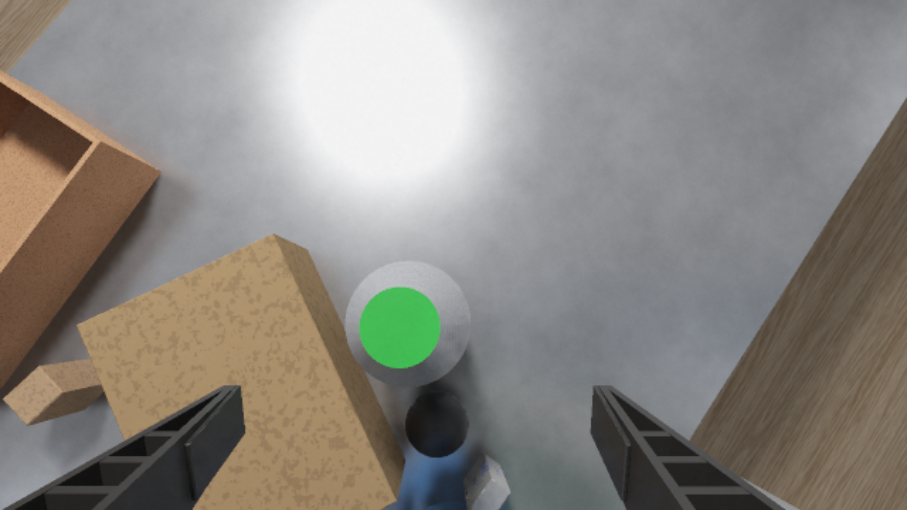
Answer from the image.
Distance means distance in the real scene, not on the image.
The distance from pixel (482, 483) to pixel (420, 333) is 6.7 inches.
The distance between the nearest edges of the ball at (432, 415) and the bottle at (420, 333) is 0.8 inches.
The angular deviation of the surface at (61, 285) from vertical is 0°.
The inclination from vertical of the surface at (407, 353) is 90°.
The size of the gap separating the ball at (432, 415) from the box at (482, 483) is 0.8 inches.
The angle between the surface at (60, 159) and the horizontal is 0°.
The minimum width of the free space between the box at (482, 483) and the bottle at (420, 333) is 2.9 inches.
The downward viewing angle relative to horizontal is 84°.
